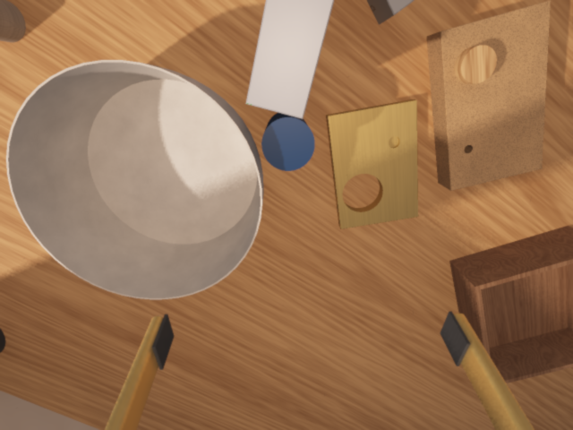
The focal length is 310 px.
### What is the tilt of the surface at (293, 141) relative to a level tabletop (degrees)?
0

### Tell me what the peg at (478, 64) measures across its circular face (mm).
32

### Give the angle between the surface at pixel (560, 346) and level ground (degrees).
90

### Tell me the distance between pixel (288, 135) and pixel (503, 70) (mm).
218

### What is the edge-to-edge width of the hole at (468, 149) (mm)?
9

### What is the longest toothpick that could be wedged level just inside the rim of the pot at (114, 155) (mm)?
210

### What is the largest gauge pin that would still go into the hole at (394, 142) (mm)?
12

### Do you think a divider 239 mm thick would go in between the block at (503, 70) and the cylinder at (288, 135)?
No.

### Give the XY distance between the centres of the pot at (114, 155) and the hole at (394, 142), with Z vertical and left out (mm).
247

